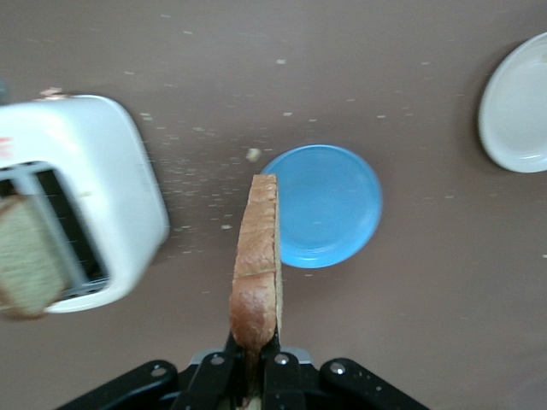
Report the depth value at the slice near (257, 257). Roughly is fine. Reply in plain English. The slice near (257, 257) sits 149 mm from the camera.
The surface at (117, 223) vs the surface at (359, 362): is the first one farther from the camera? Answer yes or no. no
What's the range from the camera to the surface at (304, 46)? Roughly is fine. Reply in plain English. The range from the camera to the surface at (304, 46) is 438 mm.
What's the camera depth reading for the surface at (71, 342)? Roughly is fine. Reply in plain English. The estimated depth of the surface at (71, 342) from the camera is 570 mm.
